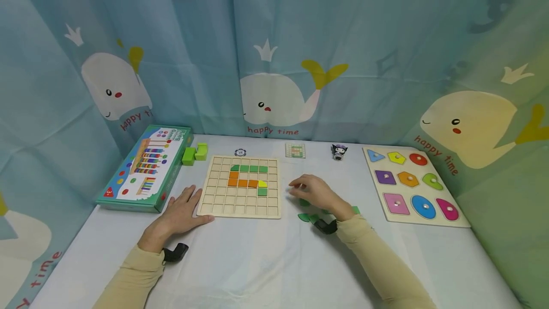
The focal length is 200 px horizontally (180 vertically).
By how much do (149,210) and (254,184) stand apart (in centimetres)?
27.9

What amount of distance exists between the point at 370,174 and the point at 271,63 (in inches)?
18.97

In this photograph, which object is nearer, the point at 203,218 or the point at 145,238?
the point at 145,238

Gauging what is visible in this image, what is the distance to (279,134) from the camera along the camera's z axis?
72.1 cm

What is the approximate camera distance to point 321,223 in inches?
19.56

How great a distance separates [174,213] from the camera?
1.515 feet

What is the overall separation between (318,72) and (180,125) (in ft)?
1.579

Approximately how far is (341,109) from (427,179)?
375 millimetres

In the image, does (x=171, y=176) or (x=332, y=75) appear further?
(x=171, y=176)

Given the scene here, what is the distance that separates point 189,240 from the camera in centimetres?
48.5

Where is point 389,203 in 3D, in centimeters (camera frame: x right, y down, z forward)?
(35.7, 15.5, 58.1)

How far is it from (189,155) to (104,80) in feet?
1.079

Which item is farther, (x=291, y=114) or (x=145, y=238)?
(x=291, y=114)

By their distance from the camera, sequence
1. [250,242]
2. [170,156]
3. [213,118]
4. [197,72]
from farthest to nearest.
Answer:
[213,118] → [170,156] → [197,72] → [250,242]

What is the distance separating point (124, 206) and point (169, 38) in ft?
1.516

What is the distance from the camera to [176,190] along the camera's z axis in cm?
58.4

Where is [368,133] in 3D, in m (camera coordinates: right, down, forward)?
(0.375, -0.083, 0.727)

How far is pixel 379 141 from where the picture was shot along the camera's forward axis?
766 millimetres

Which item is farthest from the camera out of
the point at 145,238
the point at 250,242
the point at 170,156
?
the point at 170,156

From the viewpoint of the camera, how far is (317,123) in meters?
0.682

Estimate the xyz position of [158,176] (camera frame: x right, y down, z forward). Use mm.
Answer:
(-287, 68, 552)

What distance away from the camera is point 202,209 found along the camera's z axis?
54.3 cm

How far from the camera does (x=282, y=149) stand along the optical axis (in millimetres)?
713
